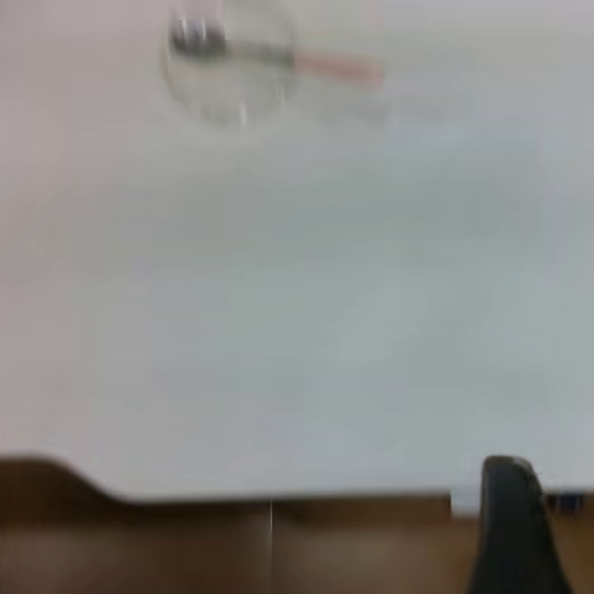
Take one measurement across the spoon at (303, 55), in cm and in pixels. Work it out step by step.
Real span ~ 13.6 cm
Edge pixels: (170, 36), (378, 67)
Apparent span = sqrt((378 - 170)**2 + (67 - 36)**2) = 210 px
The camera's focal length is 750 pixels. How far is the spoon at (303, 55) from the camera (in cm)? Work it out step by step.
Distance = focal length * real span / apparent span = 750 * 13.6 / 210 = 48.6 cm
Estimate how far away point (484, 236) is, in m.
0.462
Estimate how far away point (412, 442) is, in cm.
43.3
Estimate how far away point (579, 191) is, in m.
0.469
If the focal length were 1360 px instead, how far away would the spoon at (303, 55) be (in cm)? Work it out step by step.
Distance = focal length * real span / apparent span = 1360 * 13.6 / 210 = 88.1 cm
